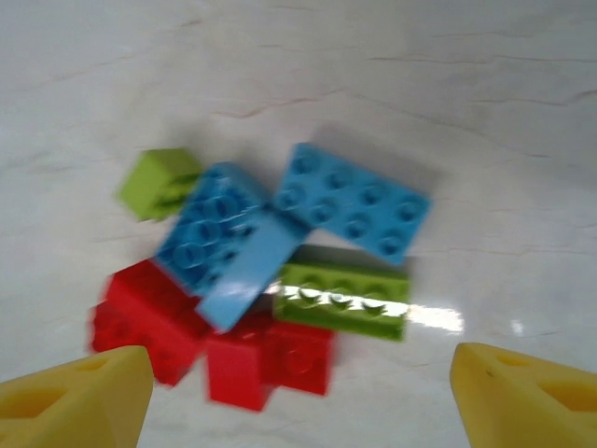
Scanning the picture right to left like Arabic text, which would you reach first, the small light blue lego at (332, 195) or the green brick at (154, 191)?
the small light blue lego

Sweeping your eyes across this photo in one direction, from which side, right or left, should you start so that the green brick at (154, 191) is seen before the small light blue lego at (332, 195)?
left

